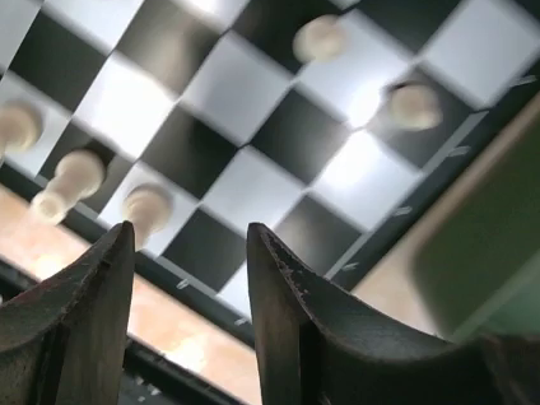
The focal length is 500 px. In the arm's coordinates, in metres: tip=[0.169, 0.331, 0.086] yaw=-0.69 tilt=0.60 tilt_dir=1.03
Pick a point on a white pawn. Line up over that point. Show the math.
White pawn: at (78, 180)
Spot straight below the gripper: (207, 176)
Gap right in the image ~ -0.048 m
Gap up in the image ~ 0.002 m
Image right, in the arm's axes = (cos(yaw), sin(yaw)) = (cos(-0.69), sin(-0.69)) = (0.771, -0.637)
Image up, in the arm's axes = (-sin(yaw), cos(yaw)) = (0.637, 0.771)
Move = gap right * image right + gap up * image up = -0.048 * (0.771, -0.637) + 0.002 * (0.637, 0.771) = (-0.036, 0.032) m
Target = tip + move = (0.169, 0.331) + (-0.036, 0.032) = (0.133, 0.363) m
Distance to move = sqrt((-0.036)**2 + 0.032**2) = 0.048 m
Lined up before the move (within 0.02 m)? 0.048 >= 0.02, so no
